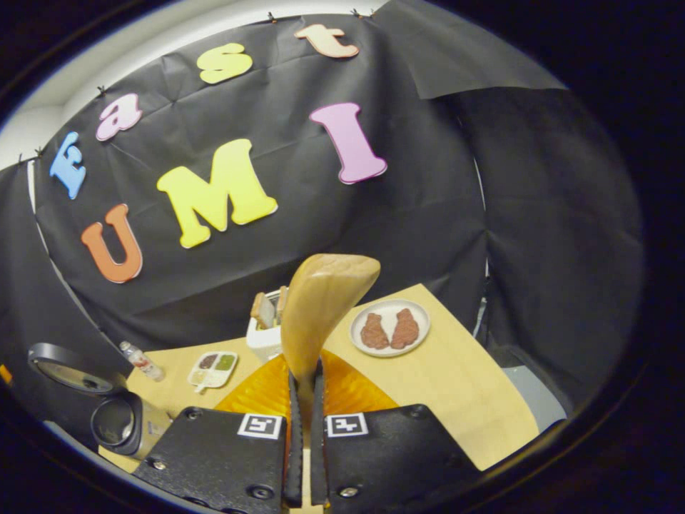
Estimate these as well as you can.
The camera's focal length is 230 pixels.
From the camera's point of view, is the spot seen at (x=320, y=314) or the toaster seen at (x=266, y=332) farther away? The toaster
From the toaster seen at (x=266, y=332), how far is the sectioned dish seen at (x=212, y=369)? 29.9 cm
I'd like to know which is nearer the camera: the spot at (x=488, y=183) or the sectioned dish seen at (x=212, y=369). The sectioned dish seen at (x=212, y=369)
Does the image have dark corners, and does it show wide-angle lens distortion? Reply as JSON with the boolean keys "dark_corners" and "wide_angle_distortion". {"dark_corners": true, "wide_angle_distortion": true}
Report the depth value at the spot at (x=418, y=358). 42.5 cm
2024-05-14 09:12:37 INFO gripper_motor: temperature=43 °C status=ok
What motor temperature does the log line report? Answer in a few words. 43 °C
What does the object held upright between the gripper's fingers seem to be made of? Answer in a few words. Light-coloured wood
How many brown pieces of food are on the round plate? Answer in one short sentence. There are two brown pieces of food on the round plate.
